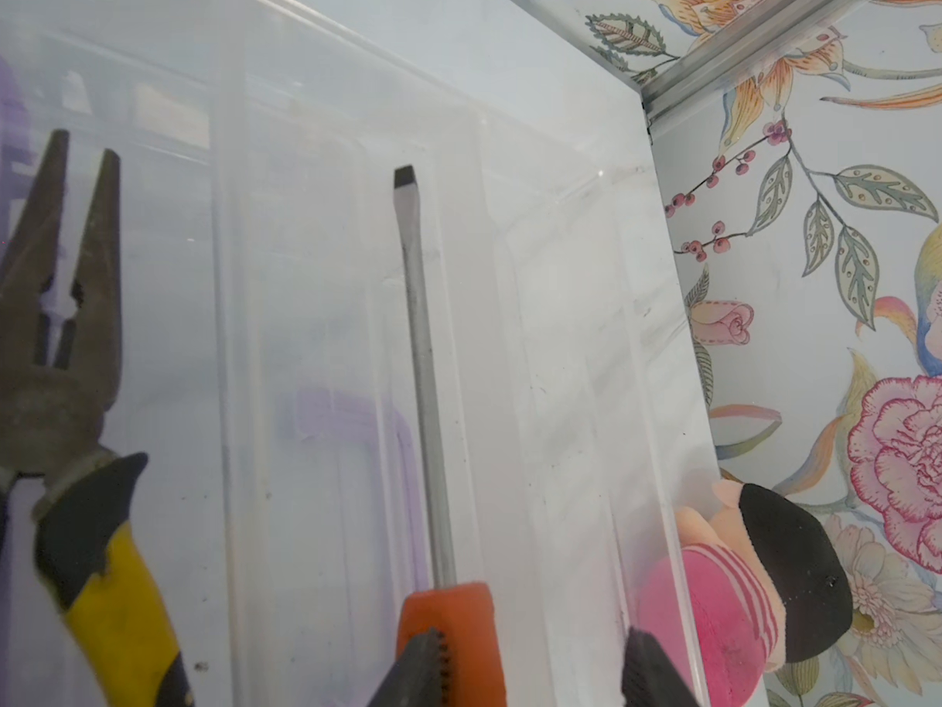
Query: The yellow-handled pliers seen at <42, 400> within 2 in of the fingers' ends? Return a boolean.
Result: False
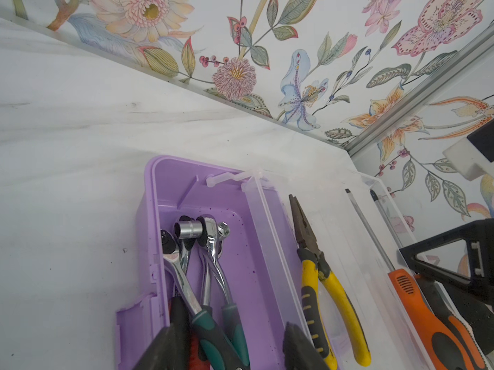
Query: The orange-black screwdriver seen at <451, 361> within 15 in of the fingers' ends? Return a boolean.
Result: True
